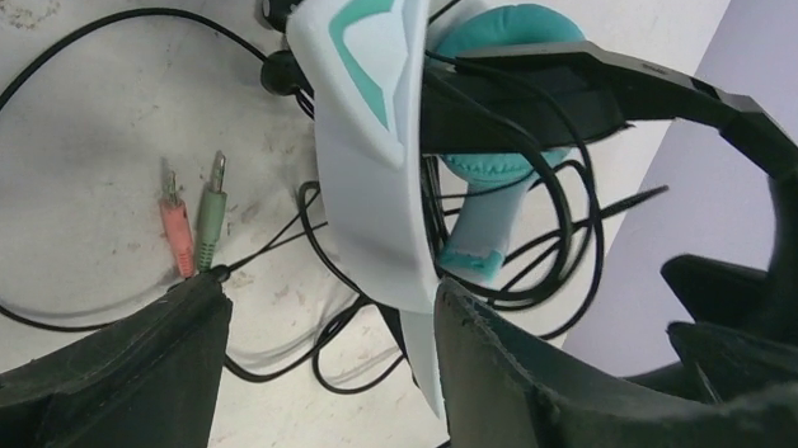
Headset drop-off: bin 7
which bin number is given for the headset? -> bin 7
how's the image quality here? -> It's a bit soft and grainy, but lit well enough to make out the main objects.
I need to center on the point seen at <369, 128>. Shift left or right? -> I'm going with right.
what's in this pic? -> A white and teal headset with tangled black cables and two audio plugs, one pink and one green, on a scuffed white surface, with dark gripper parts at the edge.
